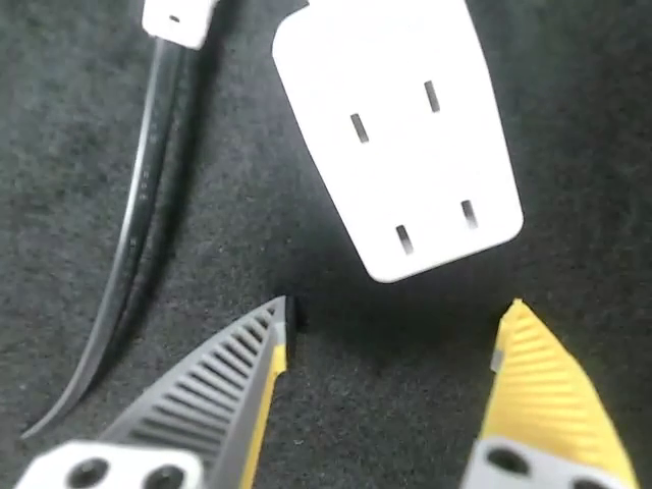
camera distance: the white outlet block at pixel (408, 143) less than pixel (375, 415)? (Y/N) Y
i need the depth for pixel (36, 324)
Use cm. 11.8 cm
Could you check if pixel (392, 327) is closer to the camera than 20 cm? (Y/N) Y
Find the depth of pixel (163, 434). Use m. 0.080 m
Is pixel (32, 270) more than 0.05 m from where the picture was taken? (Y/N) Y
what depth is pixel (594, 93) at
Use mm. 90 mm
